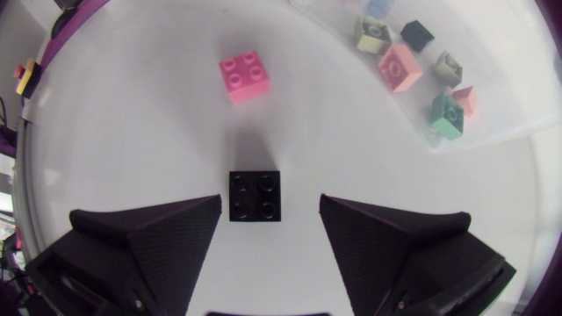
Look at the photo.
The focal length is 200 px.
What's the depth of the black four-stud brick @ (255, 195) in this frame, in centimeters?
11.6 cm.

How far does the surface at (154, 124) lie from the point of view of this shot, in centimeters?
14.8 cm.

Quick one: depth of the surface at (127, 94), in centimeters?
15.7 cm.

Determine the distance from the black four-stud brick @ (255, 195) to the surface at (307, 280). In centimeters, please.
7.5 cm.

What's the z-distance of the surface at (307, 280) from the camera, in centimeters?
11.8 cm.

What's the distance to the surface at (228, 270) from the camera position, in centimeters?
12.0 cm.

From this vantage point, how far off is the surface at (230, 131), in centimeters?
14.6 cm.

how far away is the surface at (113, 210) from the camera in this shot
In centimeters, please.
12.9 cm.

